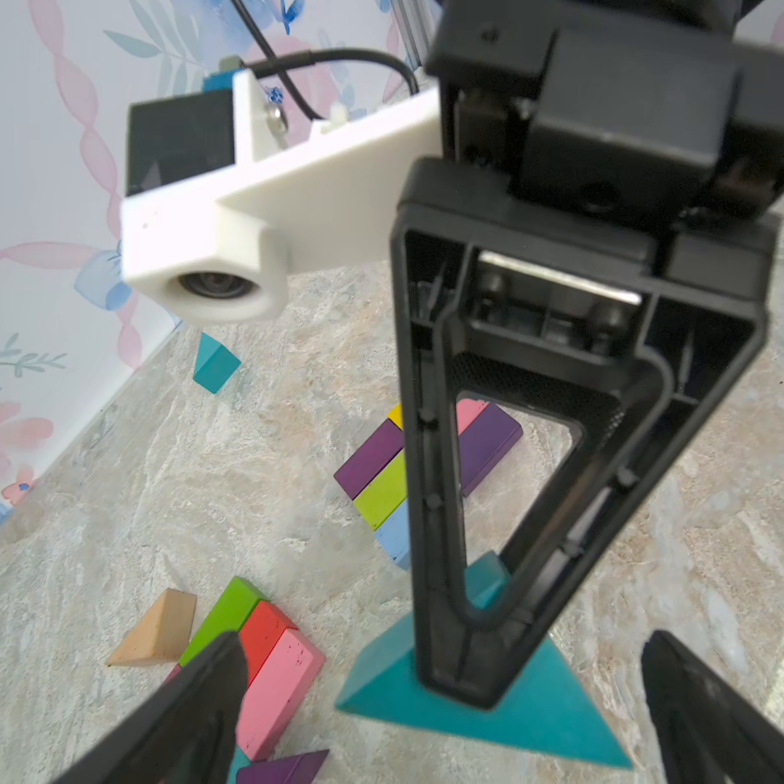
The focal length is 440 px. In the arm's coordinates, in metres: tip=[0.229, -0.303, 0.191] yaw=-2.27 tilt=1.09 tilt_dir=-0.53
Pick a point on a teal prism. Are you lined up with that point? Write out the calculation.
Teal prism: pixel (566, 724)
Going straight down, the gripper lands at: (447, 647)
Gap right in the image ~ 0.020 m
Gap up in the image ~ -0.013 m
Image right, in the arm's axes = (cos(yaw), sin(yaw)) = (cos(-2.27), sin(-2.27)) = (-0.644, -0.765)
Image up, in the arm's axes = (-sin(yaw), cos(yaw)) = (0.765, -0.644)
Move = gap right * image right + gap up * image up = 0.020 * (-0.644, -0.765) + (-0.013) * (0.765, -0.644) = (-0.023, -0.007) m
Goal = tip + move = (0.229, -0.303) + (-0.023, -0.007) = (0.206, -0.310) m
Distance to move = sqrt((-0.023)**2 + (-0.007)**2) = 0.024 m
Lined up (within 0.02 m)? 0.024 >= 0.02, so no
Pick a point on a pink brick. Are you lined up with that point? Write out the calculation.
Pink brick: pixel (277, 686)
Going straight down, the gripper lands at: (447, 647)
Gap right in the image ~ -0.164 m
Gap up in the image ~ 0.003 m
Image right, in the arm's axes = (cos(yaw), sin(yaw)) = (cos(-2.27), sin(-2.27)) = (-0.644, -0.765)
Image up, in the arm's axes = (-sin(yaw), cos(yaw)) = (0.765, -0.644)
Move = gap right * image right + gap up * image up = -0.164 * (-0.644, -0.765) + 0.003 * (0.765, -0.644) = (0.108, 0.124) m
Goal = tip + move = (0.229, -0.303) + (0.108, 0.124) = (0.337, -0.179) m
Distance to move = sqrt(0.108**2 + 0.124**2) = 0.164 m
Lined up (within 0.02 m)? 0.164 >= 0.02, so no
